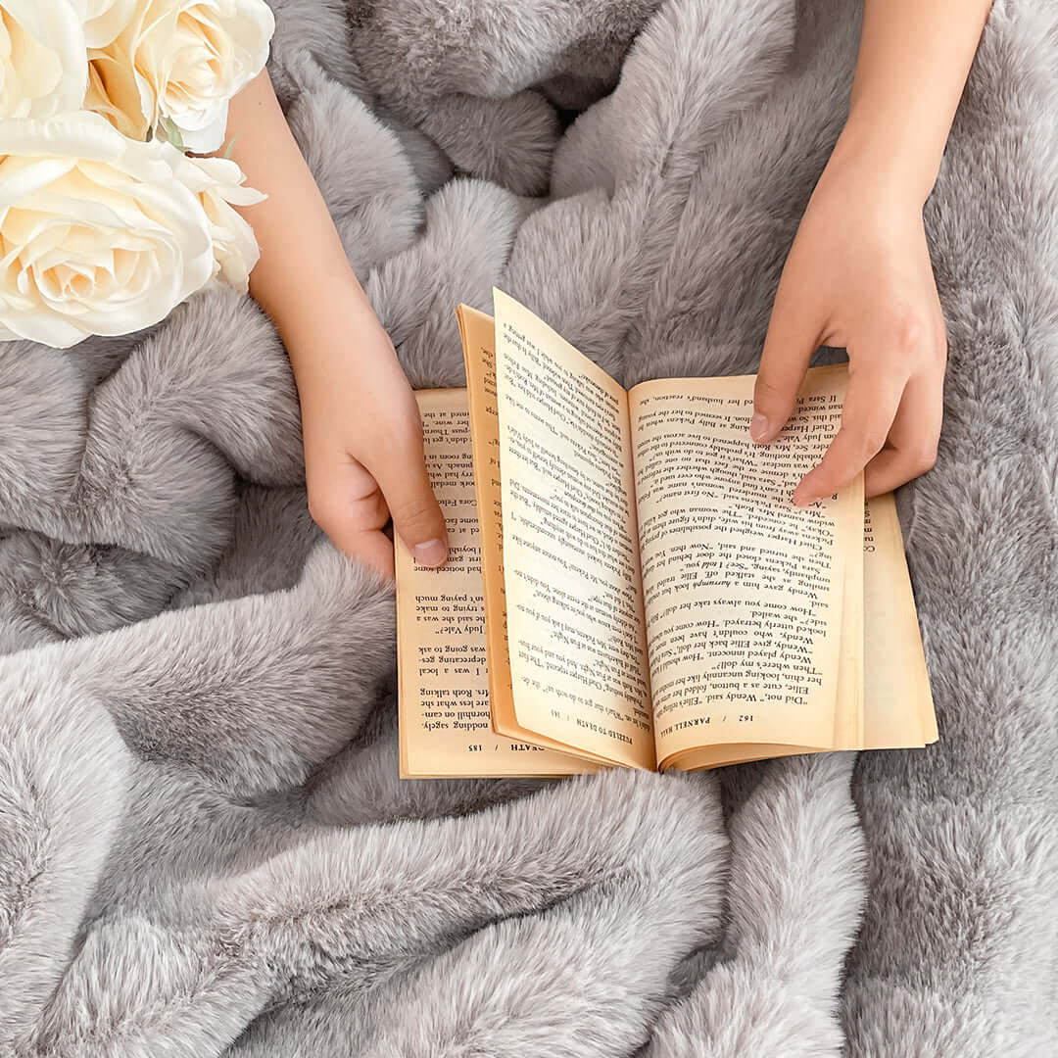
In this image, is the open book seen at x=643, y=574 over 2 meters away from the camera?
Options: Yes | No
No
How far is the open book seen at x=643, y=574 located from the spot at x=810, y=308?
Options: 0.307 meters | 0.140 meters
0.140 meters
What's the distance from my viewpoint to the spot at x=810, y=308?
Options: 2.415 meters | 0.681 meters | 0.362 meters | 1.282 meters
0.681 meters
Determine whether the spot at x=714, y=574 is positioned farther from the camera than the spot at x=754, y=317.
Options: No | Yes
No
